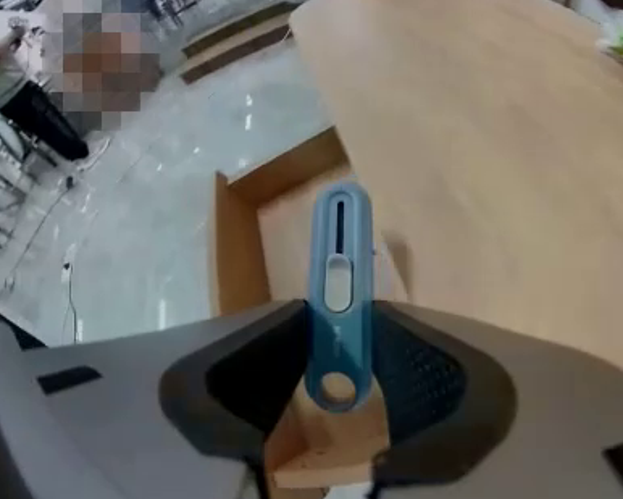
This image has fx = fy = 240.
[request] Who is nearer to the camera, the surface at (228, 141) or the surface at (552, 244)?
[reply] surface at (552, 244)
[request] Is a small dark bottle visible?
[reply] no
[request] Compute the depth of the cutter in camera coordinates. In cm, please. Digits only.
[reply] 11.8
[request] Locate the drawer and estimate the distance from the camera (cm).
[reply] (268, 220), 37.2 cm
